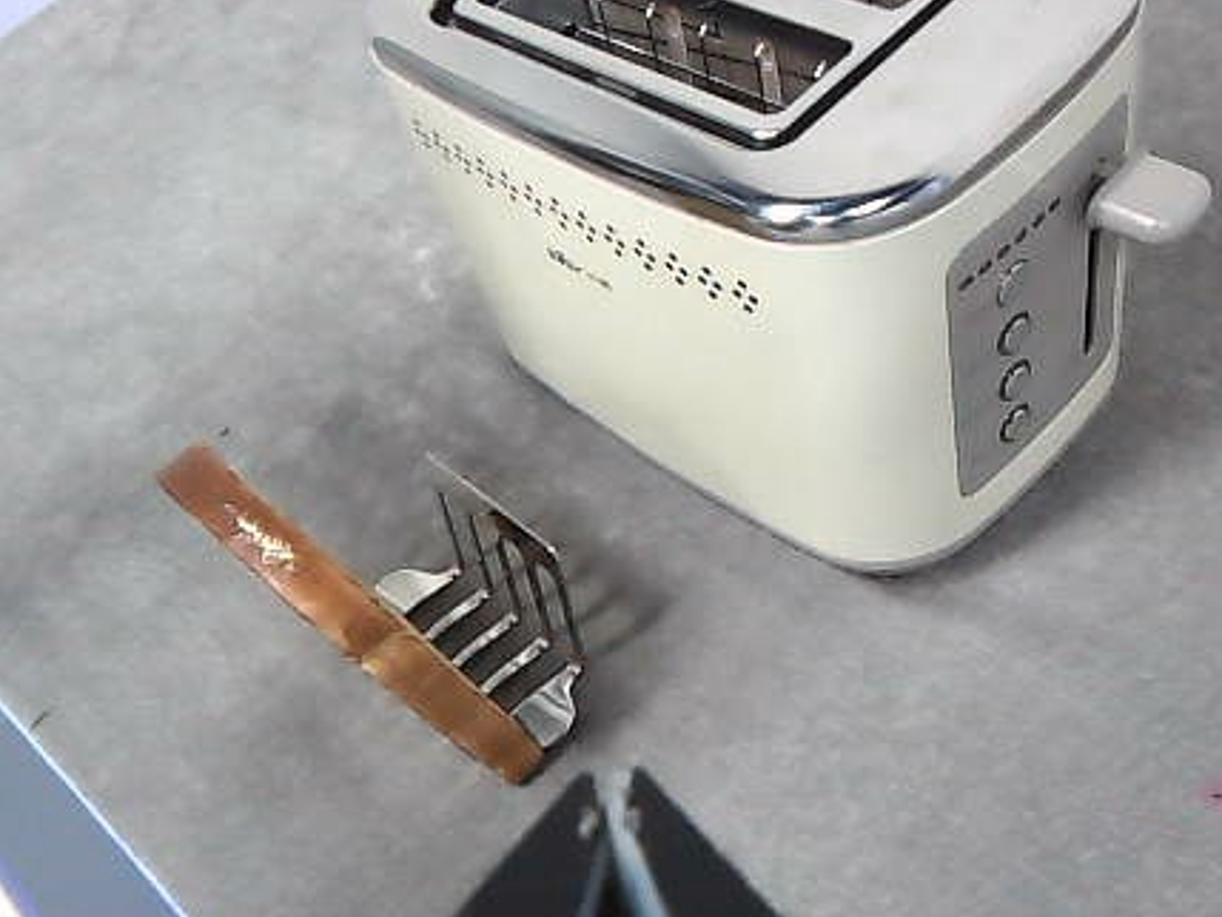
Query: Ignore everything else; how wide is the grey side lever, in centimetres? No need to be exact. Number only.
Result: 3
